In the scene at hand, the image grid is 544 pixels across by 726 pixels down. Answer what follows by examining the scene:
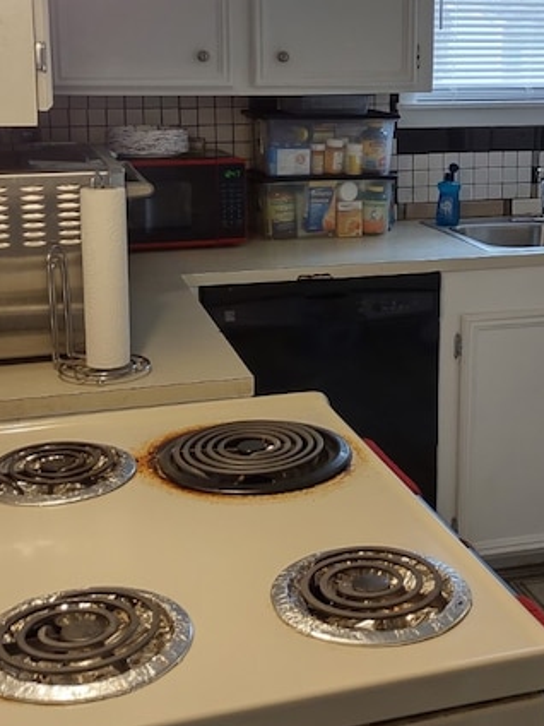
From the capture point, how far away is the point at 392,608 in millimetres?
1182

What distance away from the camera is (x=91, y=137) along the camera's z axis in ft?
10.4

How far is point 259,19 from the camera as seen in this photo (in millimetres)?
2916

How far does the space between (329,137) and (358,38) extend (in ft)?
1.01

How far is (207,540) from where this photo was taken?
1.37 meters

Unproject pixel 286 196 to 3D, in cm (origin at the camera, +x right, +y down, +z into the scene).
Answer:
(4, -49, 313)

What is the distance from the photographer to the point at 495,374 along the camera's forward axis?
2976 mm

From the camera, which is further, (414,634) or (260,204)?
(260,204)

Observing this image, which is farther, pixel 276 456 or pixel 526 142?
pixel 526 142

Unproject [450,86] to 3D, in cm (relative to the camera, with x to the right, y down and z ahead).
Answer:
(58, -90, 343)

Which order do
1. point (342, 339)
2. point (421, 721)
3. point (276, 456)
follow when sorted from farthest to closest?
point (342, 339)
point (276, 456)
point (421, 721)

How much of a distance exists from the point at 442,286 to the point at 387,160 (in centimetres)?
53

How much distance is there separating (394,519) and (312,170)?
1.90 m

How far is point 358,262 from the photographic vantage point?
2.82m

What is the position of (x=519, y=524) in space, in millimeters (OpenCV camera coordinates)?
(709, 461, 3115)

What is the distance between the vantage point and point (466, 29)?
3416mm

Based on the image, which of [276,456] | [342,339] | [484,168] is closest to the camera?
[276,456]

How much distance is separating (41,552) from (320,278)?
157 cm

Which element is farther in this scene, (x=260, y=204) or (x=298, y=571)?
(x=260, y=204)

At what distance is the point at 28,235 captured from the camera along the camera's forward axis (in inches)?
77.7

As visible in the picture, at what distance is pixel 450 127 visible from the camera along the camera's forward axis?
343 cm

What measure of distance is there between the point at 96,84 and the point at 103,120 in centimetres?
30

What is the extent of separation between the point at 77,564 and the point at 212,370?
0.68 meters
